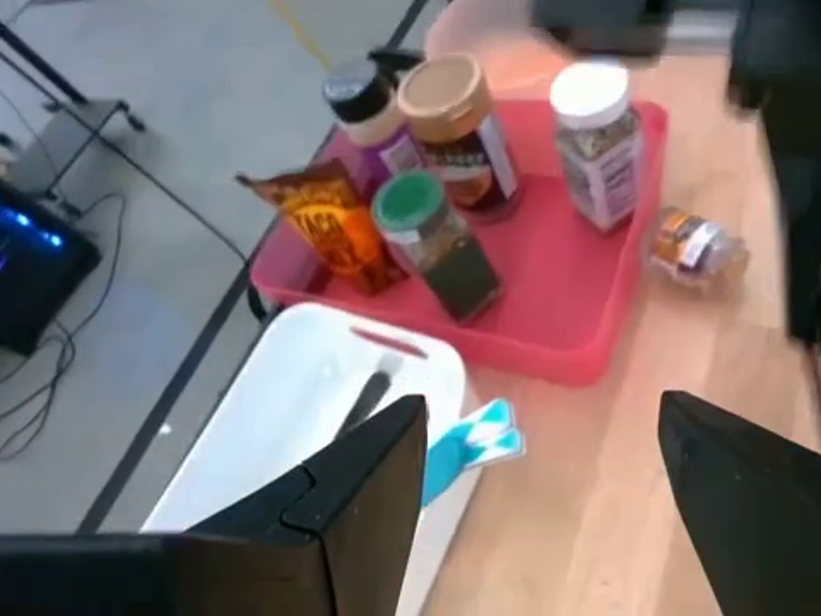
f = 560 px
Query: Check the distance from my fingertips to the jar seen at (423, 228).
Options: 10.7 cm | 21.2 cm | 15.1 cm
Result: 21.2 cm
